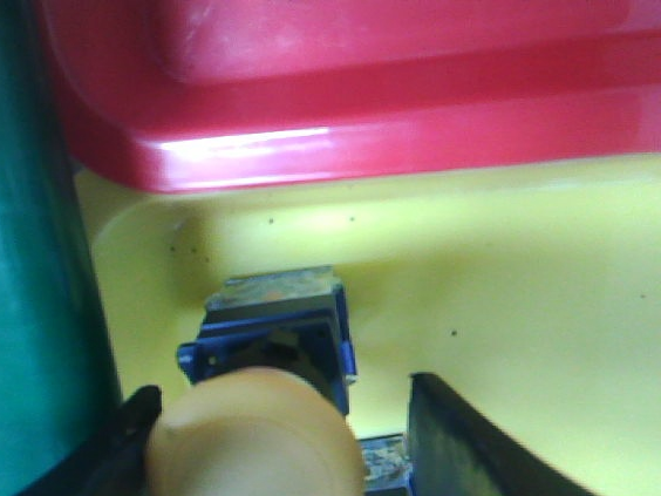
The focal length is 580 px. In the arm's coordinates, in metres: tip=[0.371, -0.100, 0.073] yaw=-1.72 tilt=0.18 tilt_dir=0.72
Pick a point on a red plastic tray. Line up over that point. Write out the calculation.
Red plastic tray: at (185, 94)
Spot straight below the gripper: (296, 426)
Error right in the image ≈ -0.032 m
Error up in the image ≈ 0.067 m
Image right, in the arm's axes = (cos(yaw), sin(yaw)) = (cos(-1.72), sin(-1.72)) = (-0.149, -0.989)
Image up, in the arm's axes = (-sin(yaw), cos(yaw)) = (0.989, -0.149)
Move = error right × image right + error up × image up = -0.032 × (-0.149, -0.989) + 0.067 × (0.989, -0.149) = (0.071, 0.022) m
Goal = tip + move = (0.371, -0.100) + (0.071, 0.022) = (0.442, -0.078) m
Length of the move = √(0.071² + 0.022²) = 0.074 m
Lined up already (within 0.02 m)? 0.074 ≥ 0.02, so no
